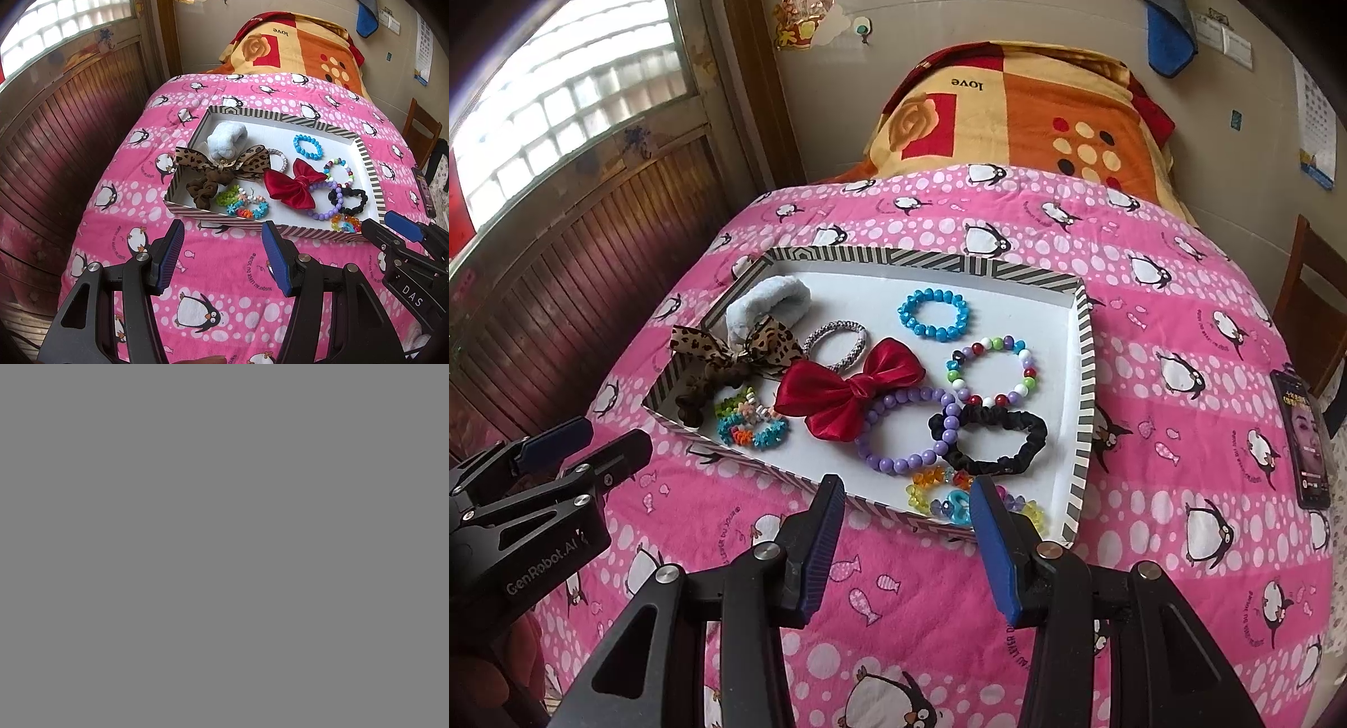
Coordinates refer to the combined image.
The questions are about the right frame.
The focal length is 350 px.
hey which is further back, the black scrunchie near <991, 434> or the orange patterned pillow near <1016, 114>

I think the orange patterned pillow.

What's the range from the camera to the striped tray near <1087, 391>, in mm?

About 206 mm.

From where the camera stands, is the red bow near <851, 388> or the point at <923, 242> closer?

The red bow near <851, 388> is nearer.

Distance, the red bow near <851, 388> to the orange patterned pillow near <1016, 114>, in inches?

About 20.6 in, straight-line.

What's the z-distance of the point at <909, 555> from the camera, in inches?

Maybe 7.5 in.

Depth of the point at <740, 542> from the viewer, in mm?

The point at <740, 542> sits about 203 mm away.

